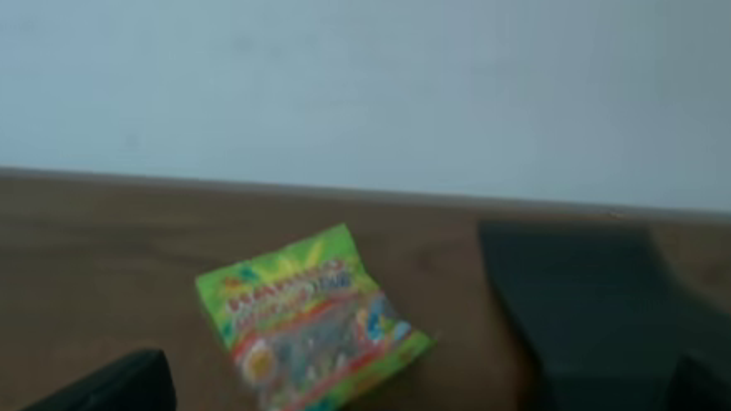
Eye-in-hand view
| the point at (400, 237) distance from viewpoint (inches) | 22 |
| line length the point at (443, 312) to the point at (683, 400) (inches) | 16 |
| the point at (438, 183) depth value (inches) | 24 |
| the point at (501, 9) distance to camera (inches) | 20 |
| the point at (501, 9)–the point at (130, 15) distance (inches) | 14 |
